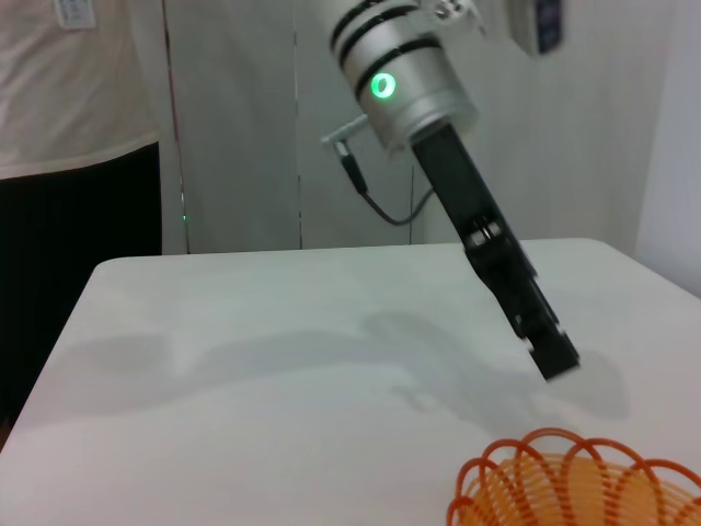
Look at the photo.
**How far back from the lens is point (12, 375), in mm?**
around 1026 mm

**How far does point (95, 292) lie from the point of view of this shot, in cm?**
around 64 cm

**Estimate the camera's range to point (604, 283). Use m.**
around 0.71 m

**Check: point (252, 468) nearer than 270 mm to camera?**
no

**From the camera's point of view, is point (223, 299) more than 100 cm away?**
no

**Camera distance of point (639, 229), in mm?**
around 812 mm

